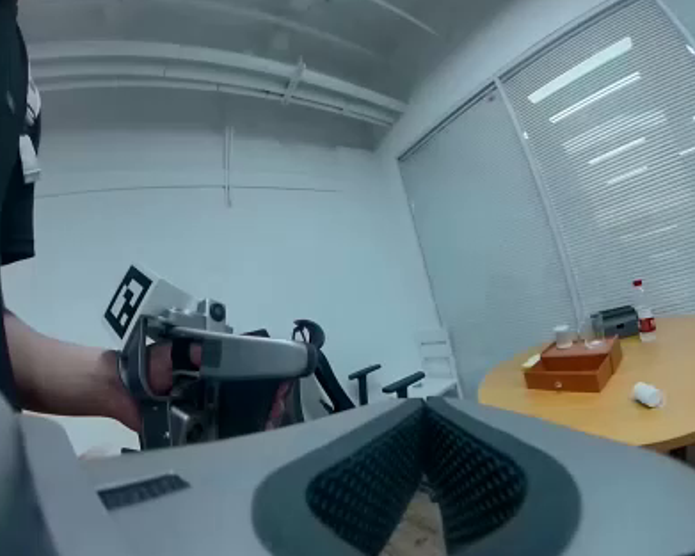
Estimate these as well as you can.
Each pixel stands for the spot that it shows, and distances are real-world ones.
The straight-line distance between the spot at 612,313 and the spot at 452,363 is 1.264 m.
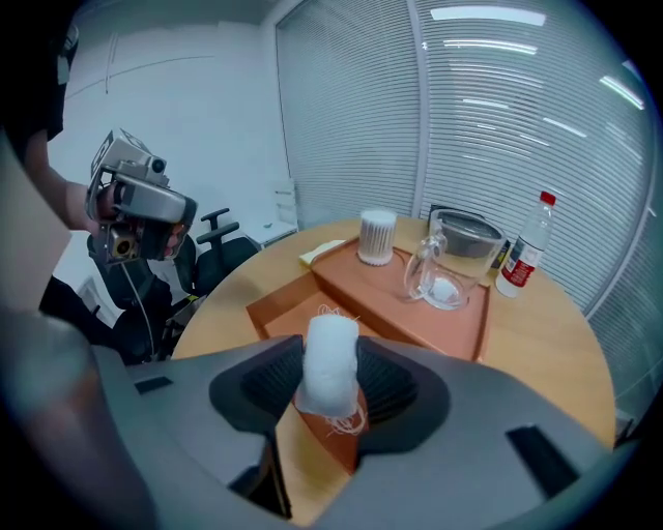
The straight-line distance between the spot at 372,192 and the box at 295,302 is 0.811 m.
